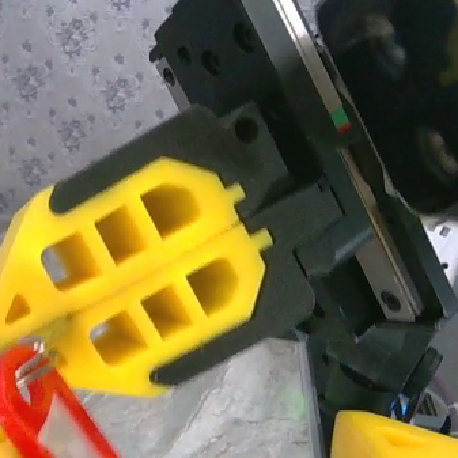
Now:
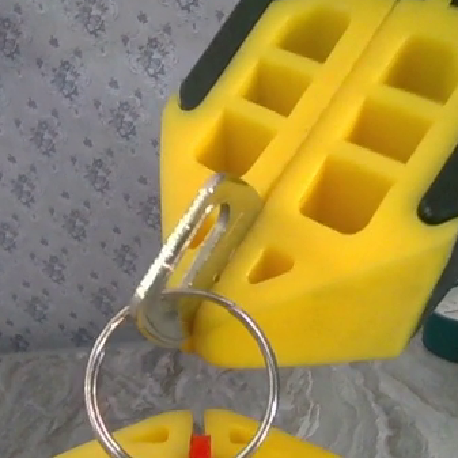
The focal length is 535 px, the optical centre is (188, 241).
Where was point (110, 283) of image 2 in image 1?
out of view
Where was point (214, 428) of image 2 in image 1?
moved
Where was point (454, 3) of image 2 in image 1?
moved
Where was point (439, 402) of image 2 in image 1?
hidden
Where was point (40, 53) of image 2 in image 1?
out of view
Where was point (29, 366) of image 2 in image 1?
out of view
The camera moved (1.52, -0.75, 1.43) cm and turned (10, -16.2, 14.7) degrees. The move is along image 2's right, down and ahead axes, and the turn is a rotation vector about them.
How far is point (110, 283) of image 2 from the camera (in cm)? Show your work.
Match in image 1: out of view, so can't triangulate
Depth ~ 79.7 cm
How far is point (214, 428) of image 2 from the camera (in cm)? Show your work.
Match in image 1: it moved, so can't triangulate
Depth ~ 8.1 cm
